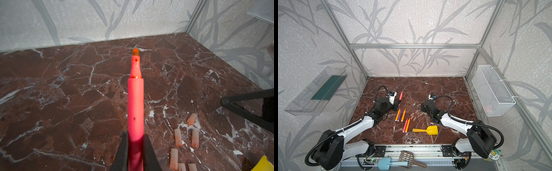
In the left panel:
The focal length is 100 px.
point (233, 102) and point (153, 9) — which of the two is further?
point (153, 9)

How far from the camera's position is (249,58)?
0.51 metres

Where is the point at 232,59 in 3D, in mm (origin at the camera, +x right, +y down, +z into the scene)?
(565, -140, 567)

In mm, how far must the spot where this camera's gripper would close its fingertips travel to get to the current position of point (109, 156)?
150

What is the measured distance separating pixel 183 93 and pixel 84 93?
0.32 m

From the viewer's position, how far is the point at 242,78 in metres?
0.47

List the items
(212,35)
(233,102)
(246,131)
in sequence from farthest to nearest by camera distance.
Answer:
(212,35) > (246,131) > (233,102)

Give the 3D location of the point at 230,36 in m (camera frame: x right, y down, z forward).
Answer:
(0.536, -0.257, 0.549)

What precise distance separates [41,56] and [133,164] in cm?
43.7

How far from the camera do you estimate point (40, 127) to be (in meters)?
0.21

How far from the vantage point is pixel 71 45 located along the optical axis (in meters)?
0.38

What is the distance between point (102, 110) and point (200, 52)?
59.5 cm

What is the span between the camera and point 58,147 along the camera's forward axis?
0.639 feet

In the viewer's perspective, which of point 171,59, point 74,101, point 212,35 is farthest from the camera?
point 212,35

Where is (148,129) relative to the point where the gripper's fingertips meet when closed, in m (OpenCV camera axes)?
(0.032, 0.056, 0.152)

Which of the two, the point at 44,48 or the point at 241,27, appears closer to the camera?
the point at 44,48

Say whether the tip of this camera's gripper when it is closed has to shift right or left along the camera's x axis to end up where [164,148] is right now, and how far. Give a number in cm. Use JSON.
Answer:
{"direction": "right", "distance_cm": 6.7}

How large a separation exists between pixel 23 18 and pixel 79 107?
335mm

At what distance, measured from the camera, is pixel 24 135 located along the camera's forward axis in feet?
0.65

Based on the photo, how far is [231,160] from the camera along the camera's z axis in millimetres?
239

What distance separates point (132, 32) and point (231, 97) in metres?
0.49

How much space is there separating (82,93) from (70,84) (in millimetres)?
48

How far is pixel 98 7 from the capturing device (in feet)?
1.25

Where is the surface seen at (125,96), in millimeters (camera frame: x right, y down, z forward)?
(-34, 33, 291)

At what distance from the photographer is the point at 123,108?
0.878ft

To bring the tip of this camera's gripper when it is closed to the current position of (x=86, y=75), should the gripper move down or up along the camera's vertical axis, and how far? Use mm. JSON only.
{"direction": "up", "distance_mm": 81}

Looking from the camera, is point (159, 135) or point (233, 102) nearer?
point (233, 102)
